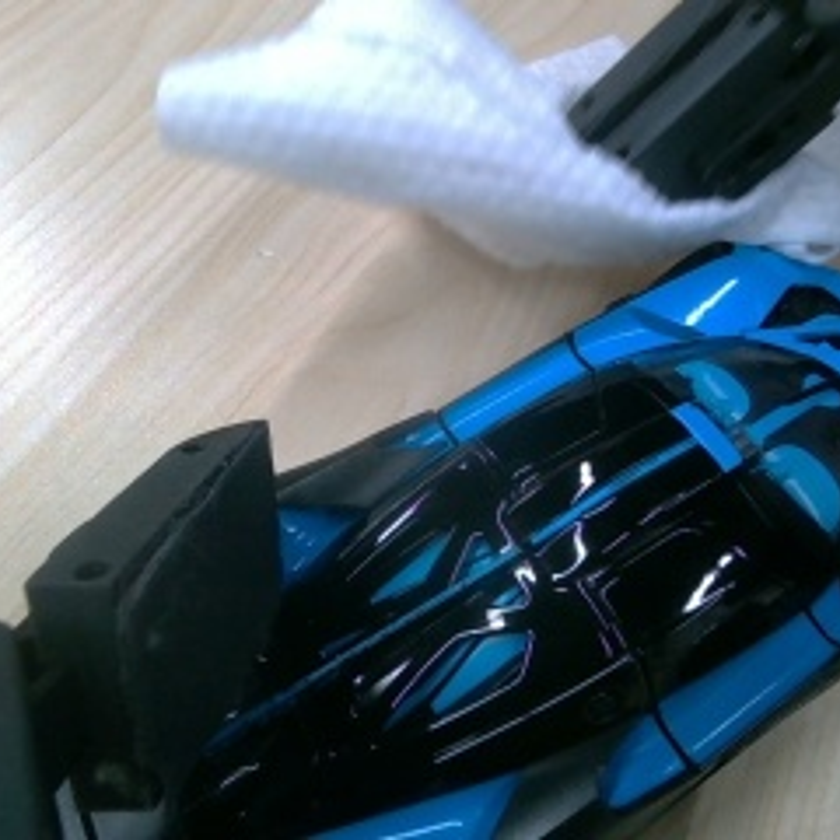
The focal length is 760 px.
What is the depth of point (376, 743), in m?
0.084
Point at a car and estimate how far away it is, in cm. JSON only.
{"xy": [568, 610], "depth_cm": 8.8}
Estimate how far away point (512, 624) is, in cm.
8.8
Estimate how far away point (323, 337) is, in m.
0.157
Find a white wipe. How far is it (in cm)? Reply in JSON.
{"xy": [379, 106], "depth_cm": 11.3}
